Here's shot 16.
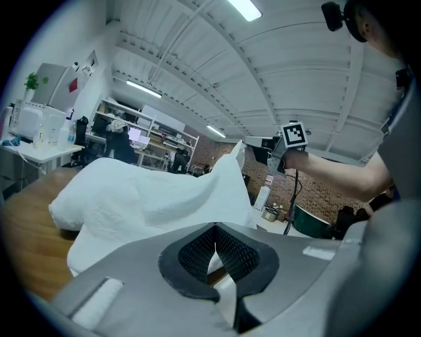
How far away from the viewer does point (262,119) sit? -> 2.80 m
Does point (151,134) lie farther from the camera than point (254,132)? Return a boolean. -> False
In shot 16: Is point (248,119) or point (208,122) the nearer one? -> Point (248,119)
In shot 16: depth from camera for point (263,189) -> 3.30 m
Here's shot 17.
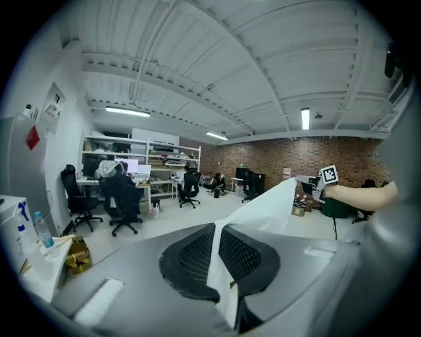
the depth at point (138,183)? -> 1.89 m
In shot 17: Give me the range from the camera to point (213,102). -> 2.31 m
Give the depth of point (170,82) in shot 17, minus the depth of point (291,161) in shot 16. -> 1.33 m
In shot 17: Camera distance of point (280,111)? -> 2.01 m
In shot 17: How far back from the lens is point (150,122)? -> 3.00 m
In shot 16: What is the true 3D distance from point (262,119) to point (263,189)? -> 2.40 m
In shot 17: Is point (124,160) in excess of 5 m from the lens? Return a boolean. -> False
